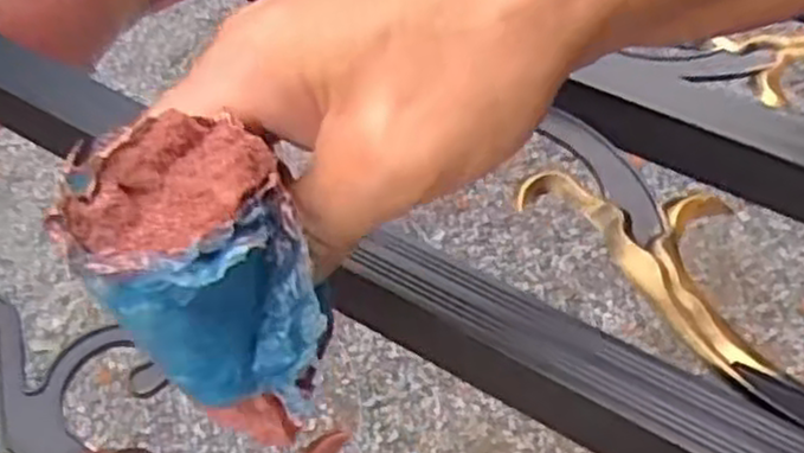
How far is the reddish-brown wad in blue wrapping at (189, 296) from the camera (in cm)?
20.8
